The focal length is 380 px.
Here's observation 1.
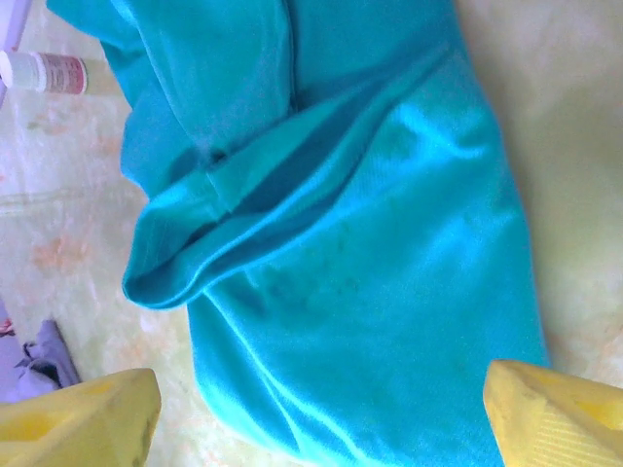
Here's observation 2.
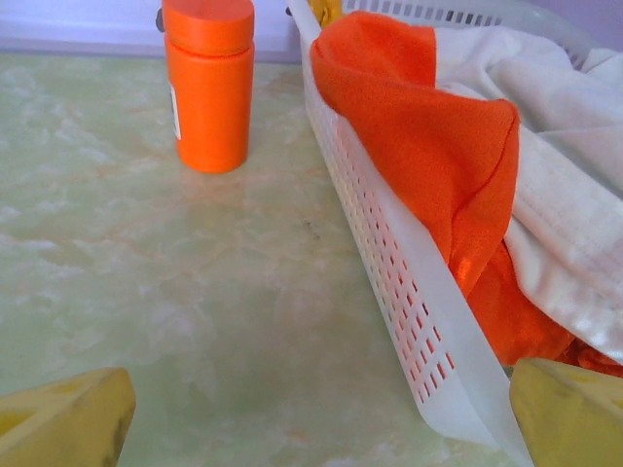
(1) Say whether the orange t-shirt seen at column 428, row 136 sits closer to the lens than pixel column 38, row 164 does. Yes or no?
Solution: yes
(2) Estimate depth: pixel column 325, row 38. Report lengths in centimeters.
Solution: Pixel column 325, row 38 sits about 13.2 cm away.
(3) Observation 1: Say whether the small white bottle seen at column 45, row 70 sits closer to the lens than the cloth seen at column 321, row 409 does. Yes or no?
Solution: no
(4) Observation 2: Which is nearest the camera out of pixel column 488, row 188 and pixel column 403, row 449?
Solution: Pixel column 488, row 188 is closer to the camera.
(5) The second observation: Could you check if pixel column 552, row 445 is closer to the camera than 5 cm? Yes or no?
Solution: no
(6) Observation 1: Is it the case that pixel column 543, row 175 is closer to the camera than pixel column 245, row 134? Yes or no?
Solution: yes
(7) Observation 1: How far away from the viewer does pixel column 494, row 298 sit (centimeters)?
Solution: 13.4 cm, roughly.
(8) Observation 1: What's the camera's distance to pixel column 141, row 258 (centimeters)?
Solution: Roughly 20.2 cm from the viewpoint.
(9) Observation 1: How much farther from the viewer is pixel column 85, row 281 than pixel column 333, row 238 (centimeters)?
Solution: That's about 22.8 cm.
